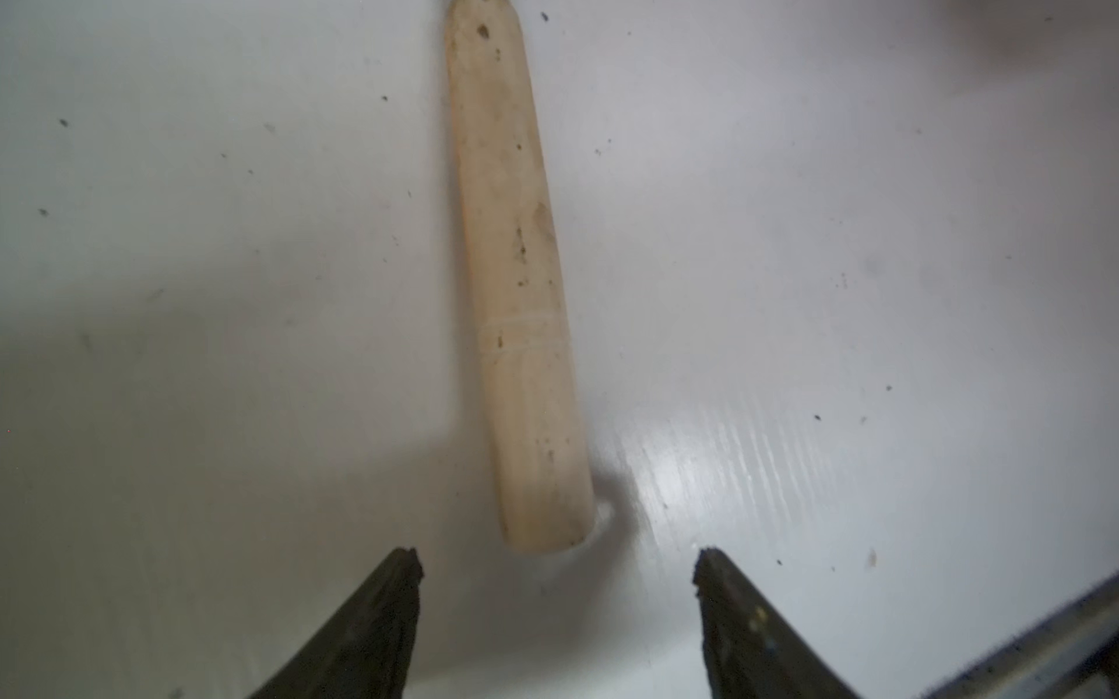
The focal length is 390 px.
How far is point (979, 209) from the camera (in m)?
0.14
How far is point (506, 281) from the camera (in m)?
0.09
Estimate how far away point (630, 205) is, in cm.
11.6
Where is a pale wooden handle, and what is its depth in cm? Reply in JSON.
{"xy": [545, 493], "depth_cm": 8.8}
